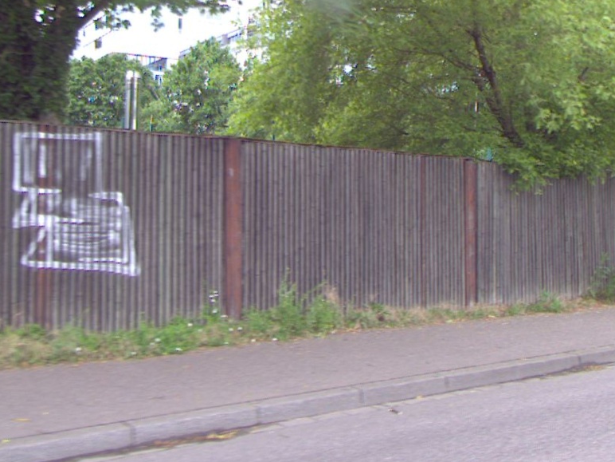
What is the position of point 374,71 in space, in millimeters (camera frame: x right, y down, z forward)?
(1044, -2441, 12529)

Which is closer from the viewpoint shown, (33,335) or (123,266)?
(33,335)

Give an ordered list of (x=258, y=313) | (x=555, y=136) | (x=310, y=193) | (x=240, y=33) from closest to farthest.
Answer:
(x=258, y=313) → (x=310, y=193) → (x=555, y=136) → (x=240, y=33)

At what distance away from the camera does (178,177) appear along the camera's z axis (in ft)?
26.4

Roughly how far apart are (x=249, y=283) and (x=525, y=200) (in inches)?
205

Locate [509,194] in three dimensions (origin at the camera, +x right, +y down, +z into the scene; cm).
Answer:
(292, -52, 1169)

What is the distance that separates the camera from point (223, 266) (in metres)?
8.47

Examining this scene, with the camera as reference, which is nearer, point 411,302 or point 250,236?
point 250,236

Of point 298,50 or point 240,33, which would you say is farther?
point 240,33

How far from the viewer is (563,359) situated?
805cm

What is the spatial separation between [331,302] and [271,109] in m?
4.33

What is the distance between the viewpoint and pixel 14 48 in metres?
7.80

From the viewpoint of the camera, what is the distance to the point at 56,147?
718 cm

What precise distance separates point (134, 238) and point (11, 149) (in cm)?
147

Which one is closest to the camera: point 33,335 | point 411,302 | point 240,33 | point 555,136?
point 33,335

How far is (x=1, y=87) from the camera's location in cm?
774

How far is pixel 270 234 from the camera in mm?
8815

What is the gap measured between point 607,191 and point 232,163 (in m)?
7.49

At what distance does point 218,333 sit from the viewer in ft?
25.6

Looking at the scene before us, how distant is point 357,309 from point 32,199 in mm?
3881

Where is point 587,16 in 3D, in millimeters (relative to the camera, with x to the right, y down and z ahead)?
(2913, -2167, 8411)

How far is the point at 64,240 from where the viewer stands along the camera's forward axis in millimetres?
7274

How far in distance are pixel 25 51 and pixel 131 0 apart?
2.60 m
